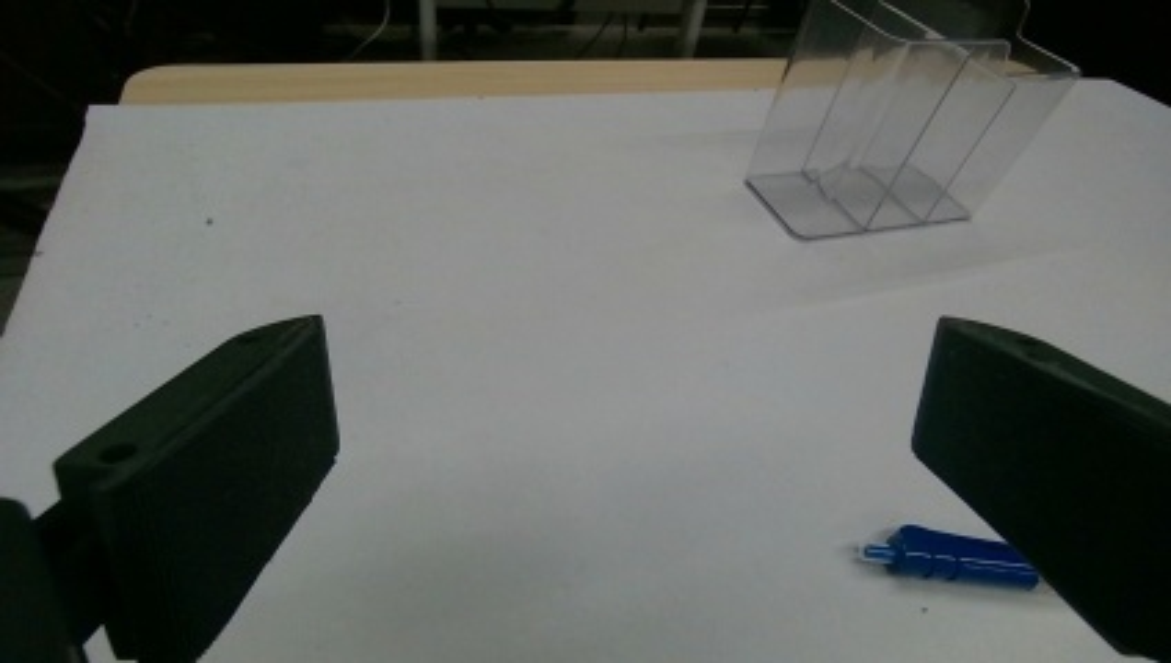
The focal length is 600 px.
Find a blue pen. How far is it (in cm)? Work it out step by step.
Pixel: (923, 553)
Edge pixels: (948, 578), (954, 534)
Span in pixels = √((954 − 948)² + (578 − 534)²) = 44 px
True span ≈ 1.4 cm
Depth = focal length × true span / span in pixels = 600 × 1.4 / 44 = 19.1 cm
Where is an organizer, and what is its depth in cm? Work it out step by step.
Pixel: (921, 92)
Edge pixels: (769, 120), (1042, 120)
Span in pixels = 1042 − 769 = 273 px
True span ≈ 13.6 cm
Depth = focal length × true span / span in pixels = 600 × 13.6 / 273 = 29.9 cm
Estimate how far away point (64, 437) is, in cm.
18.4
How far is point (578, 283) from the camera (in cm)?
26.3
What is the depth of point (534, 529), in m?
0.184
